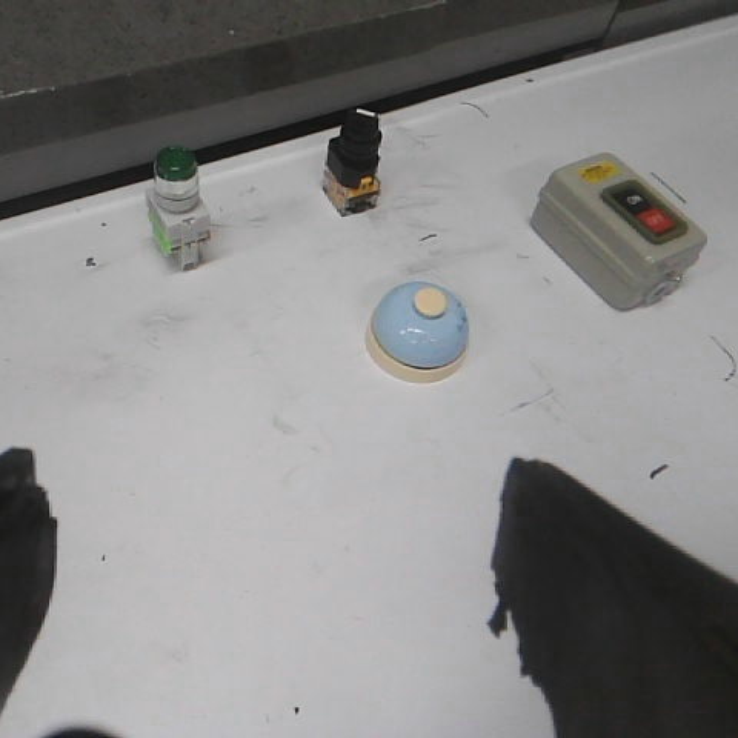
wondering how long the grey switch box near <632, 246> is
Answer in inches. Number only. 4.3
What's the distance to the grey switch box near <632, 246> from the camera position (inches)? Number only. 18.7
